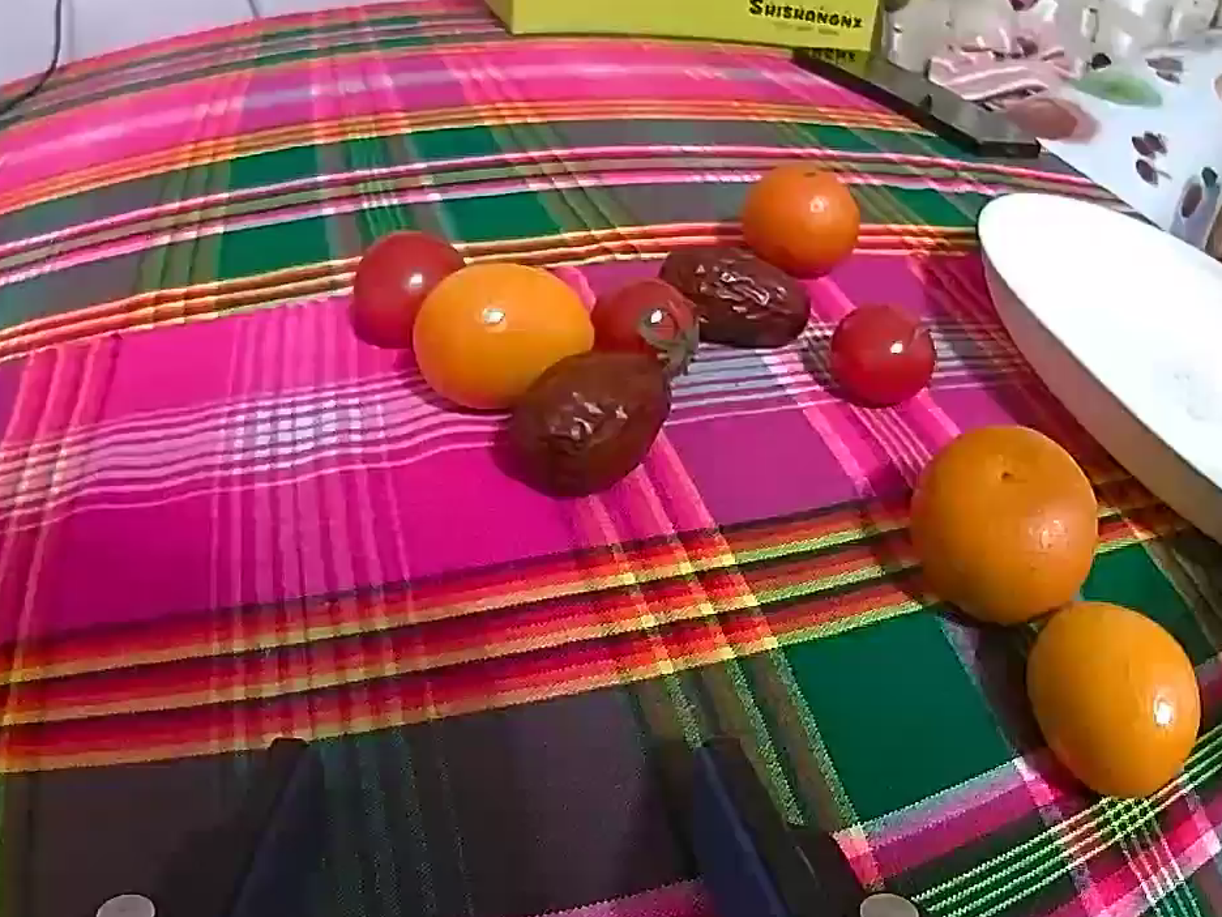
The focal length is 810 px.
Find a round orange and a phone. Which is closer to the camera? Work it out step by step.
Round orange: pixel (494, 329), depth ≈ 16.5 cm
Phone: pixel (965, 123), depth ≈ 34.7 cm
Comparison: 16.5 < 34.7
Closer: round orange
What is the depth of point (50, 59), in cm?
53.2
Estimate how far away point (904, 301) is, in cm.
22.4
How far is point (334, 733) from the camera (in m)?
0.131
